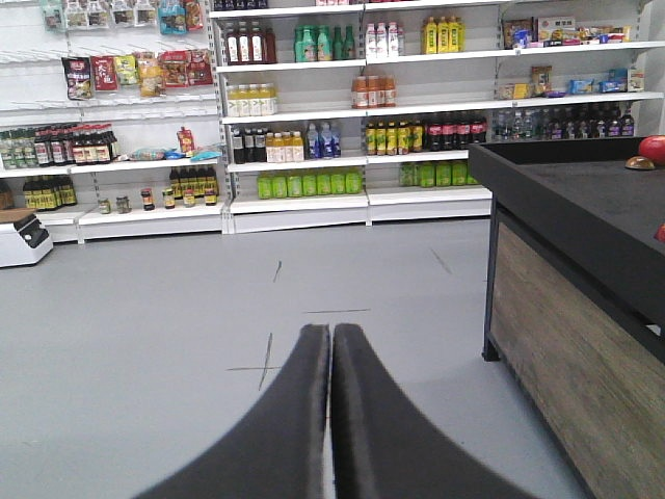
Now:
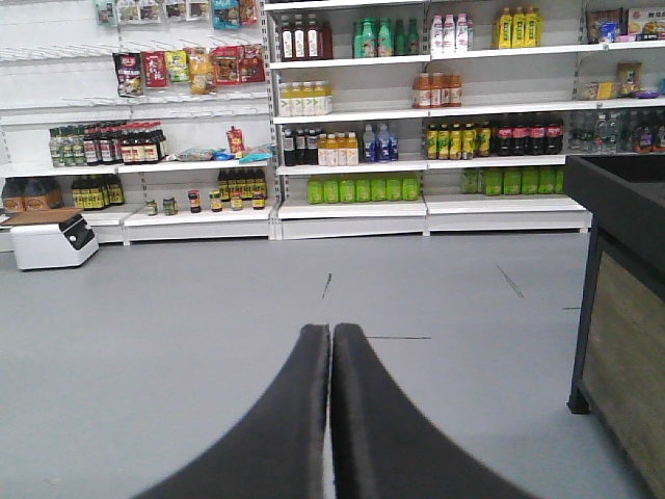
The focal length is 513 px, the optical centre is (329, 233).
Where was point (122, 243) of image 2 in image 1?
[76, 242]
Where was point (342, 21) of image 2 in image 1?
[284, 28]
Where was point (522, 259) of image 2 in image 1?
[452, 242]
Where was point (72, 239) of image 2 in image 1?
[27, 238]
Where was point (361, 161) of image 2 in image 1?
[306, 158]
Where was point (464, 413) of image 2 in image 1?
[396, 366]
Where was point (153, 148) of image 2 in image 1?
[105, 148]
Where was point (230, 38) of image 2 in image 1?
[177, 44]
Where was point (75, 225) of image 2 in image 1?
[29, 224]
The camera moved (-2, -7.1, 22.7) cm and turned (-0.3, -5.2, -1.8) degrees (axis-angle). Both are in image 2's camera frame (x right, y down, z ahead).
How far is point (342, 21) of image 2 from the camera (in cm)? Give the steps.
In image 1: (284, 28)
Lens distortion: small
Without the rotation = (284, 28) rotated by (0.3, 5.2, 1.8) degrees = (337, 25)
Shift in x = 337 - 342 = -5 px, too small to triangulate
Depth by eye: about 299.5 cm
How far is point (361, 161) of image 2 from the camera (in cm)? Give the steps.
In image 1: (306, 158)
Lens distortion: small
Without the rotation = (306, 158) rotated by (0.3, 5.2, 1.8) degrees = (355, 155)
Shift in x = 355 - 361 = -6 px, too small to triangulate
Depth by eye: about 303.1 cm
